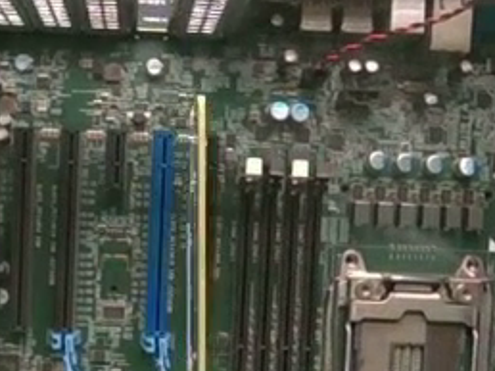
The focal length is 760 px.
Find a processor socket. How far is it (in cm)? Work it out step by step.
Position in the image: (405, 362)
Edges: (325, 361), (486, 367)
Span in the image = sqrt((486 - 325)^2 + (367 - 361)^2) = 161 px
Physical span: about 7.6 cm
Depth = focal length * physical span / span in the image = 760 * 7.6 / 161 = 35.9 cm
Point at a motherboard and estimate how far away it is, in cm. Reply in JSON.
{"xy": [290, 258], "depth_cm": 34.2}
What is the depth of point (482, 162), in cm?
34.4
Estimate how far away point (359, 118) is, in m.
0.34
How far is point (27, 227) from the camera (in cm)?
33.2
